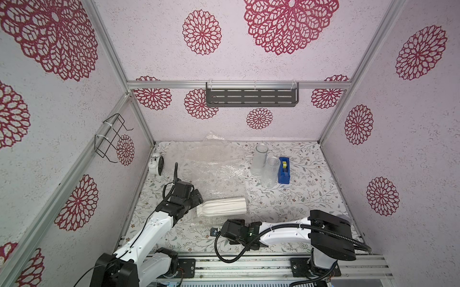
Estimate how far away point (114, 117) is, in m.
0.83
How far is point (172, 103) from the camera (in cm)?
104.6
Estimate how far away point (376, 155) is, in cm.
82.1
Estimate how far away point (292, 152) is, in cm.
118.8
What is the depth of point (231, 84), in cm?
93.4
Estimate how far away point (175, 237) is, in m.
0.84
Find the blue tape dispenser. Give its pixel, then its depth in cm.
(284, 176), 98.1 cm
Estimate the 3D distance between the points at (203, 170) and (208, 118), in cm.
34.2
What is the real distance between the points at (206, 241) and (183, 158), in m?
0.54
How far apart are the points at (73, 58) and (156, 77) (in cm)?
34.6
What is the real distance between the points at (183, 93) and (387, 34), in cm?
97.5
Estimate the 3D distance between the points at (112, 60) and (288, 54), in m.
0.83
